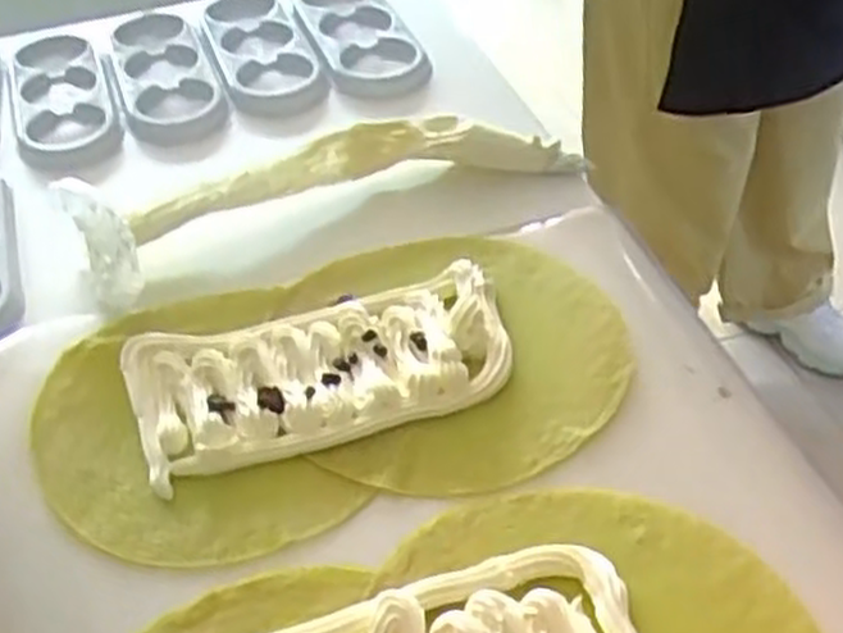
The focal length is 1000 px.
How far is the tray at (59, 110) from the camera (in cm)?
79.8
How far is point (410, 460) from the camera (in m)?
0.554
